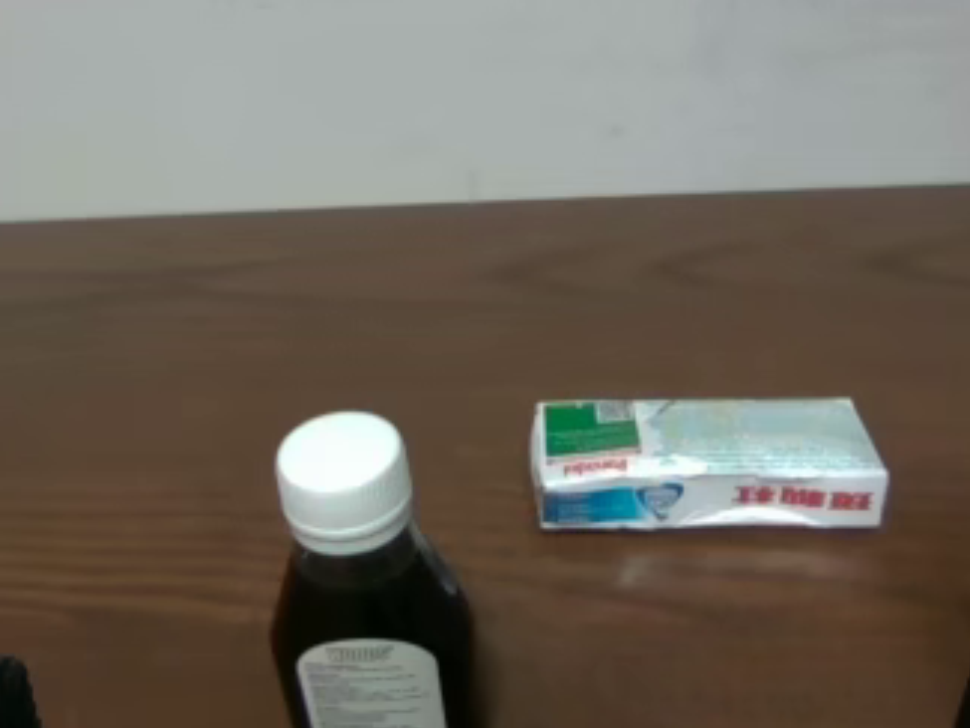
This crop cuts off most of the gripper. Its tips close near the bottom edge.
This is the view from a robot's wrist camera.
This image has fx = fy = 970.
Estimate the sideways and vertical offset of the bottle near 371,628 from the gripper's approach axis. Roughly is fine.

In the gripper's own frame, pointing the fingers straight at the bottle near 371,628 calls for a shift of 25 millimeters to the left and 89 millimeters down.

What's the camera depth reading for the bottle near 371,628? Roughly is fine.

The distance between the camera and the bottle near 371,628 comes out to 232 millimeters.

